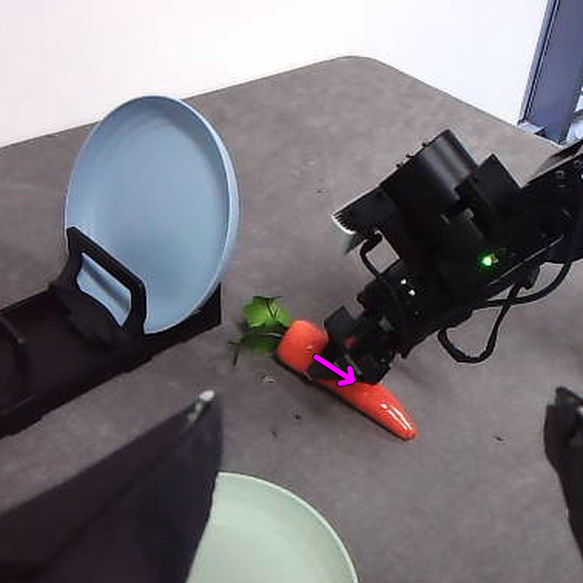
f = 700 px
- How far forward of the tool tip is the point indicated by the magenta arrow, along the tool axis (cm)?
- 38.4 cm.
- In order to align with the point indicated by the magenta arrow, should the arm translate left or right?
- Left.
